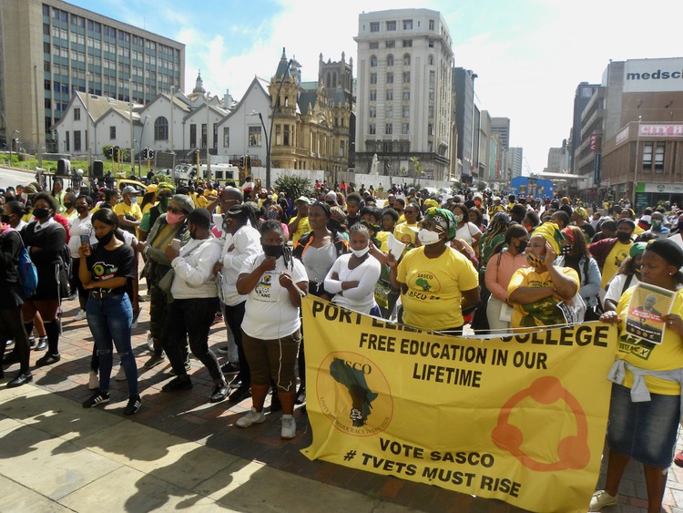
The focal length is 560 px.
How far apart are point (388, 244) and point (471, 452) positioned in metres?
3.25

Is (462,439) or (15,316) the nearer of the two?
(462,439)

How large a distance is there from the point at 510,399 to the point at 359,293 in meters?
1.75

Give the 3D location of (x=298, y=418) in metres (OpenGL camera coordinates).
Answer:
(-0.42, -1.56, -5.38)

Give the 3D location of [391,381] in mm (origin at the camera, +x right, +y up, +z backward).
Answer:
(376, -945, -4242)

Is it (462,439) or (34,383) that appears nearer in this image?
(462,439)

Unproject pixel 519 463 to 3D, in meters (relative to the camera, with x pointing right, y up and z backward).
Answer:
(1.23, -1.43, -3.86)

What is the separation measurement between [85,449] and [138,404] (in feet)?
2.63

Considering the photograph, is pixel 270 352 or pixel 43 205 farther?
pixel 43 205

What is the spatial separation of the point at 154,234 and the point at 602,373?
4702mm

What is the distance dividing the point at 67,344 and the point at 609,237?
7.59m

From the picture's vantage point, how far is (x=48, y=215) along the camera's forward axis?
6734 millimetres

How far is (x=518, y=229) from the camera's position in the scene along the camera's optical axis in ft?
18.2

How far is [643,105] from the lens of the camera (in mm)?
65500

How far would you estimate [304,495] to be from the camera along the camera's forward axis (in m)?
4.01

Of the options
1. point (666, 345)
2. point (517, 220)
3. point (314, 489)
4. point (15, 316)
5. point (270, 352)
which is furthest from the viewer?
point (517, 220)

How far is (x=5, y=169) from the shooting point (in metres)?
46.5

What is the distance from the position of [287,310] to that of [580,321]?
101 inches

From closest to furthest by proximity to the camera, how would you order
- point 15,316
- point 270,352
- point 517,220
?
point 270,352, point 15,316, point 517,220

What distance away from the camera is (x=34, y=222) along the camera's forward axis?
6.70 m

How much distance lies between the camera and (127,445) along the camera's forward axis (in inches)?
187

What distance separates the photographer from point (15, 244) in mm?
5875

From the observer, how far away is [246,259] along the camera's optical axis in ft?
17.0
